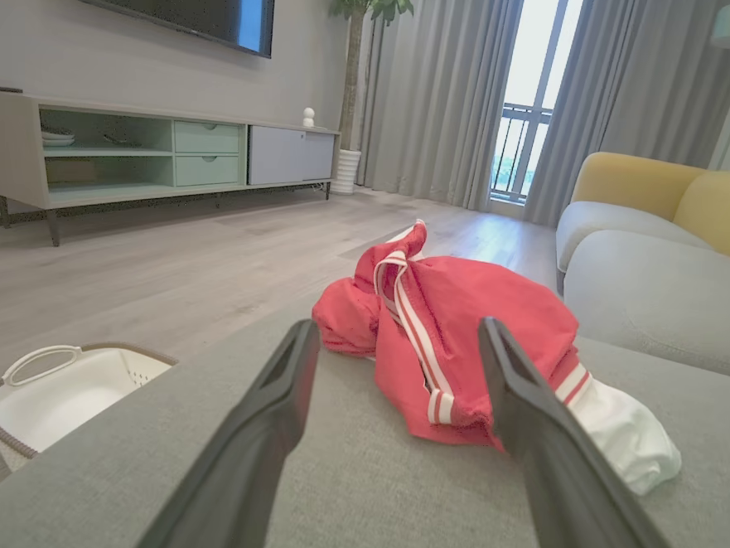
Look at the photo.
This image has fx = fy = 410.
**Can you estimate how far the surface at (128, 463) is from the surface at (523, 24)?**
411.4 centimeters

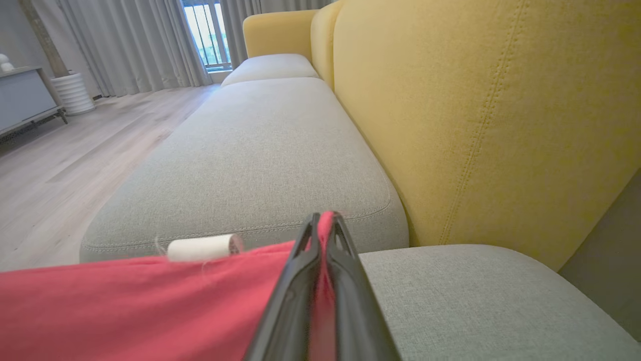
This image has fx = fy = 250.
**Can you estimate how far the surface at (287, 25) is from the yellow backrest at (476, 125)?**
230.2 centimeters

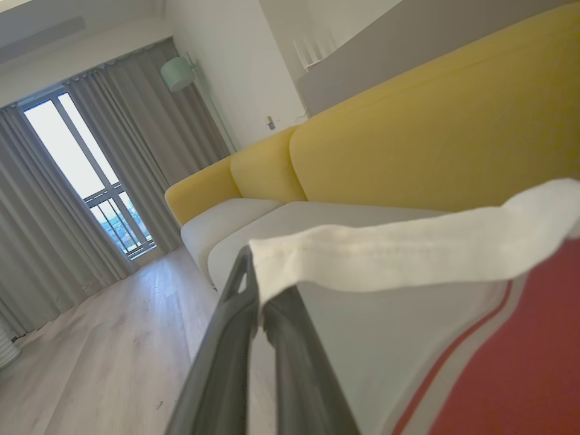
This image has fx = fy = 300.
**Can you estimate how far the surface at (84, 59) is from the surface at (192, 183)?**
175.3 centimeters

